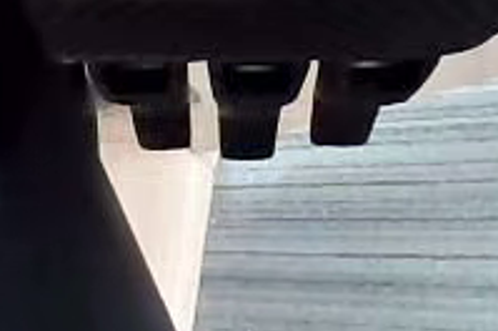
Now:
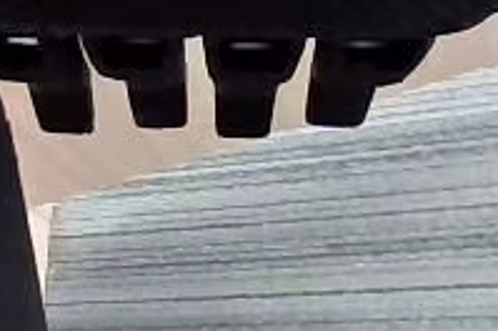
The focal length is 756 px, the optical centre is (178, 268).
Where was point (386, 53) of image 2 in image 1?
on the gripper
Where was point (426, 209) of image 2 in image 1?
out of view
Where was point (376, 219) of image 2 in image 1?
out of view
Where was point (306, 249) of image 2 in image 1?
[486, 211]
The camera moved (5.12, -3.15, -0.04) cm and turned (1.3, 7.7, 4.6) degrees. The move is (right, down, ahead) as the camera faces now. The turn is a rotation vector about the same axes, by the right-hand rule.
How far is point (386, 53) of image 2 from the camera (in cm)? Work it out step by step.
Same point in image 1: it moves with the camera, so can't triangulate
Estimated depth ≈ 9.9 cm
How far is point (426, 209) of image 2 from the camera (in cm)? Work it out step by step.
Same point in image 1: out of view, so can't triangulate
Estimated depth ≈ 60.4 cm
